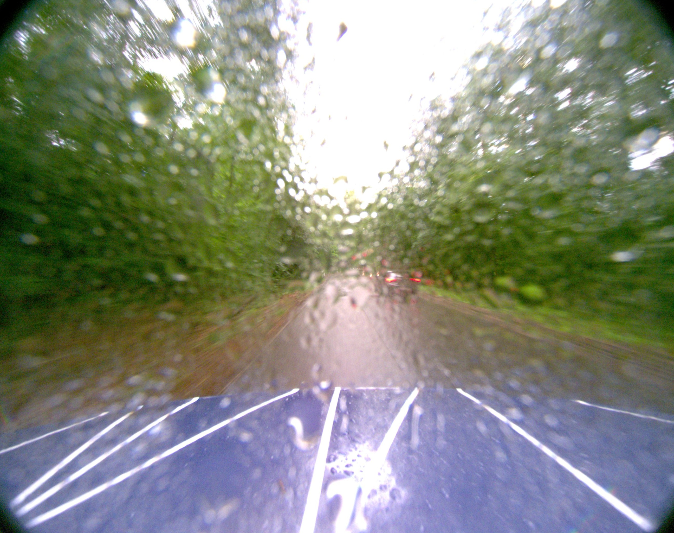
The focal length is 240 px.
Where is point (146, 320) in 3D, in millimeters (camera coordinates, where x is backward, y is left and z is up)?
(-5749, 4663, -1244)

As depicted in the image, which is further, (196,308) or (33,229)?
(196,308)

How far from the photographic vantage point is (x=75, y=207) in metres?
6.64

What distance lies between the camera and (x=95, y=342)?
4280 mm

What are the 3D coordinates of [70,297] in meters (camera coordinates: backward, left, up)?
(-4.63, 5.25, -0.55)

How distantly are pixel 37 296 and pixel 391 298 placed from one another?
10174mm

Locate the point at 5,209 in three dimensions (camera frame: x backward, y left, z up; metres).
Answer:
(-5.15, 7.23, 1.28)

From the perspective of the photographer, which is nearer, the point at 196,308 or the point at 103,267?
the point at 103,267

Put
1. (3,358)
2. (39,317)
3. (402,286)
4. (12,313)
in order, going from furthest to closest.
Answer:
(402,286) → (39,317) → (12,313) → (3,358)

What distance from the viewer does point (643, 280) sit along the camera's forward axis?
6214mm

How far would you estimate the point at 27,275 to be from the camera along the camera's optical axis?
4.41 metres

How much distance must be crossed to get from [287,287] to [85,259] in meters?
14.4

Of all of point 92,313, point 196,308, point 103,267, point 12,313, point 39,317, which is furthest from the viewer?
point 196,308

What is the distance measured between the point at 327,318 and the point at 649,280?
7951 mm

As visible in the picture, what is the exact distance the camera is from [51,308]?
13.6ft

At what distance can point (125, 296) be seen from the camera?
5.96 m

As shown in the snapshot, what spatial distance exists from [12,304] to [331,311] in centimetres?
739

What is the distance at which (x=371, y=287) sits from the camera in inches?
762

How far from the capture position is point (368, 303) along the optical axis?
1110cm

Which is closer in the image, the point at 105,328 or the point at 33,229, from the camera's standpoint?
the point at 105,328

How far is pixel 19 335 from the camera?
11.3 feet

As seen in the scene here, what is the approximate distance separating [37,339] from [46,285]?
145cm

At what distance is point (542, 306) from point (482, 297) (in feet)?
9.32
